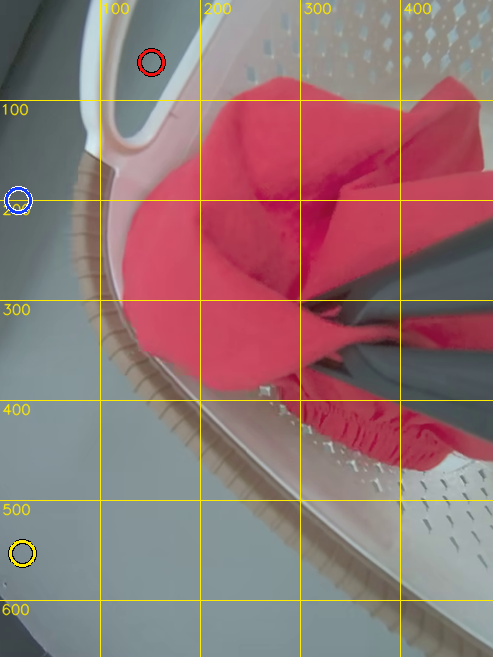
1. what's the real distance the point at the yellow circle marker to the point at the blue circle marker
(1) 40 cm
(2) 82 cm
1
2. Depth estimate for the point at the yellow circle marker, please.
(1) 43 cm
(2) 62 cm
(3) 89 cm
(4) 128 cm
1
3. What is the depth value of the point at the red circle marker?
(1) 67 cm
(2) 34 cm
2
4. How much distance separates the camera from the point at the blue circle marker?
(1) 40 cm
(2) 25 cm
1
